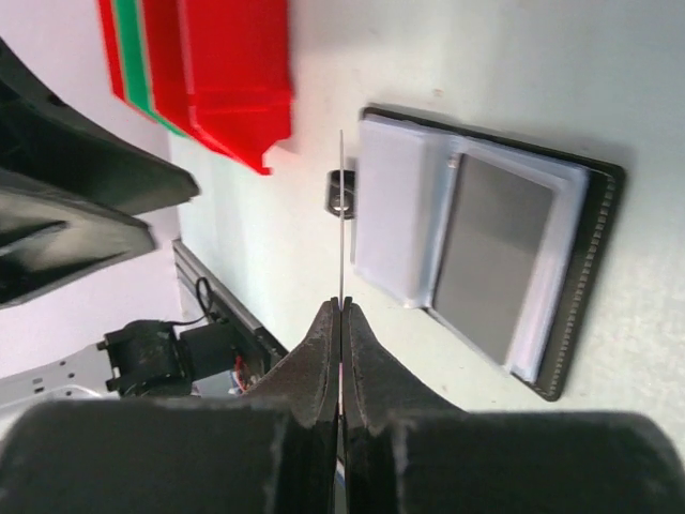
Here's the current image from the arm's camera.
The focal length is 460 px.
Would you say point (423, 252) sits under 20in away from the camera?
Yes.
Would you say point (284, 481) sits under 1.8in away from the camera?
Yes.
Would you say point (684, 428) sits under 3.3in away from the camera?
No.
Would you say point (307, 155) sits under 7in away from the camera?
No.
Would you say point (10, 276) sits under 20in away from the camera?
Yes.
Would you say point (529, 205) sits under 13in away from the camera?
Yes.
